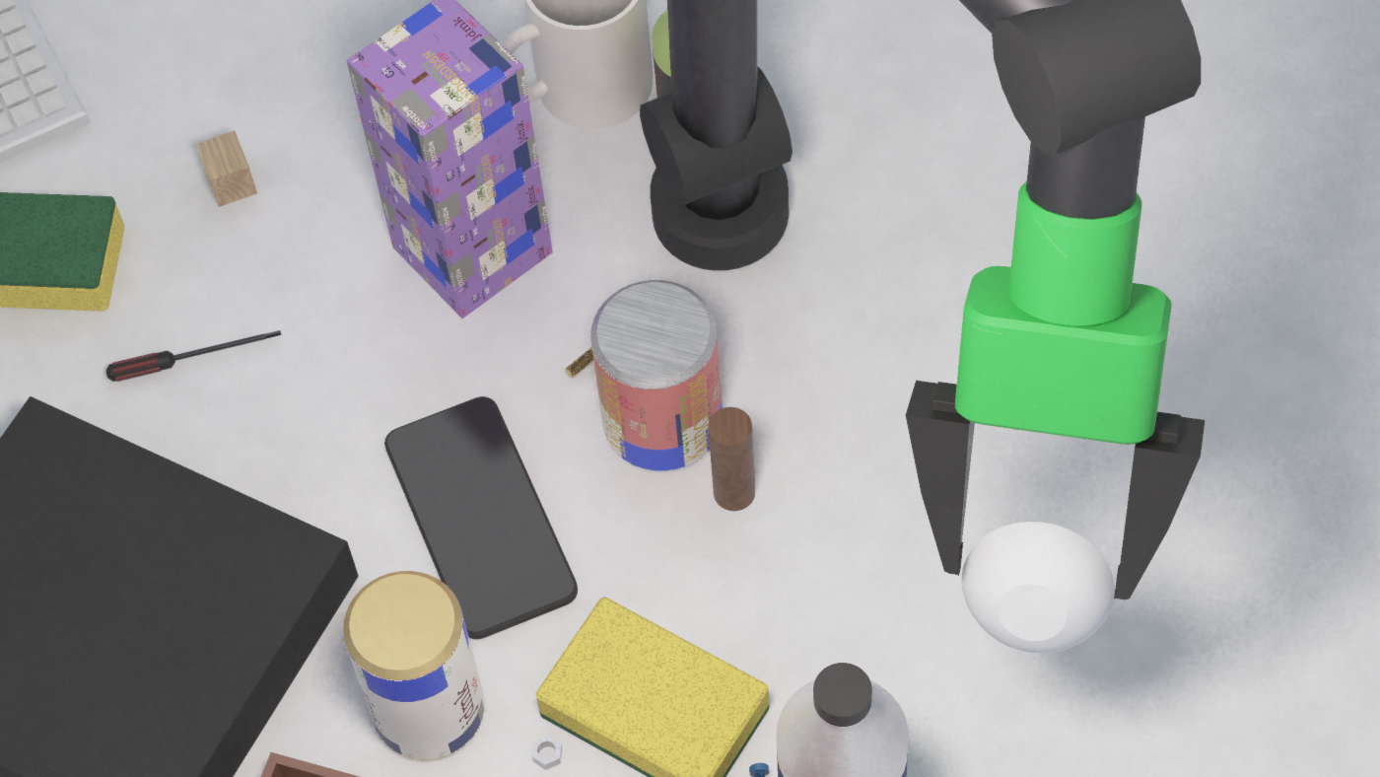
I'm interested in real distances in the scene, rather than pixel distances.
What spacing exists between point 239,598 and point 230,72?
0.42m

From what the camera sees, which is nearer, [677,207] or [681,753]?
[681,753]

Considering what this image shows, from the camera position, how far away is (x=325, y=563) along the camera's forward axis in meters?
1.66

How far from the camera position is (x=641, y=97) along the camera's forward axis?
6.115 feet

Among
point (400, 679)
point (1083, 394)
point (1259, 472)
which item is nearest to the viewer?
point (1083, 394)

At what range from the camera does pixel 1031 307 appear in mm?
1358

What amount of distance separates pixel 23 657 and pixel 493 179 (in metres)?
0.39

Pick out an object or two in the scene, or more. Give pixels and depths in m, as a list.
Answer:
- bottle (842, 728): 1.461 m
- phone (481, 517): 1.720 m

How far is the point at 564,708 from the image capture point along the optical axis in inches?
64.21

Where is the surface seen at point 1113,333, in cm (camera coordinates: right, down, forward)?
(20.1, -2.6, 135.4)

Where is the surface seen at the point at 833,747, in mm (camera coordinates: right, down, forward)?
(74, 185, 1469)

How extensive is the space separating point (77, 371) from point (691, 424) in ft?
1.31

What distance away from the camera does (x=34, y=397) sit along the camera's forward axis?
172.9 cm

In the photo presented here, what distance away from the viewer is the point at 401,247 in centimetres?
180.9

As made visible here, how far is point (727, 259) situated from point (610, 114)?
5.46 inches

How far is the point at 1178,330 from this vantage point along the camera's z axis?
5.816ft

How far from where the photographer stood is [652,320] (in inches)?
65.52

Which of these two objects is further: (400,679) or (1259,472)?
(1259,472)
